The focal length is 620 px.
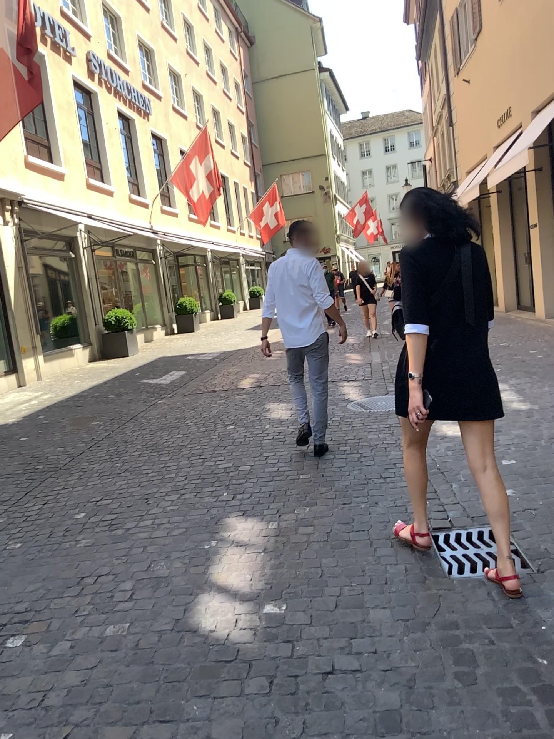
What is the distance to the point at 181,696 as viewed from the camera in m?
2.05

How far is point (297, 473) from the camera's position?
4297 mm

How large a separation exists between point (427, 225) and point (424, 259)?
16cm

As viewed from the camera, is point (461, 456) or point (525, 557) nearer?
point (525, 557)

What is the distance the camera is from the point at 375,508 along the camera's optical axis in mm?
3592

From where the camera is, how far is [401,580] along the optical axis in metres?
2.71

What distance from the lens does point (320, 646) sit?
225 centimetres

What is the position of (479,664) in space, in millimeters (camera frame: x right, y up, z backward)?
(675, -997, -2070)

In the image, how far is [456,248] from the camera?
250cm

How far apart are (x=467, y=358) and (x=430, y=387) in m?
0.19

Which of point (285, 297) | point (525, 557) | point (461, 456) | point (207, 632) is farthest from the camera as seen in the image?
point (285, 297)

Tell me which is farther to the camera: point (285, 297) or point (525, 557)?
point (285, 297)

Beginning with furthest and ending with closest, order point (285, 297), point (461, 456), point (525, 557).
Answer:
point (285, 297), point (461, 456), point (525, 557)

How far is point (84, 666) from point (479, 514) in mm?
2166

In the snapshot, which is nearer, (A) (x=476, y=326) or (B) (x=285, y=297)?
(A) (x=476, y=326)

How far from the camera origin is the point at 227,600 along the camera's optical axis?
2.65 meters

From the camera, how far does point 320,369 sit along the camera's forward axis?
4.55m

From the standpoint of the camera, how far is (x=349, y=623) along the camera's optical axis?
7.82 feet

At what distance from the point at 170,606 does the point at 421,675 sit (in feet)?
3.68

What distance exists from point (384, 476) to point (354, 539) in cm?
103

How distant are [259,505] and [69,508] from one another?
1413mm

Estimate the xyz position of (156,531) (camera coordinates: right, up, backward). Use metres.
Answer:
(-0.71, -0.95, -3.56)

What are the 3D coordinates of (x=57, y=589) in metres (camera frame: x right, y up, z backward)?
(-1.07, -1.08, -2.99)
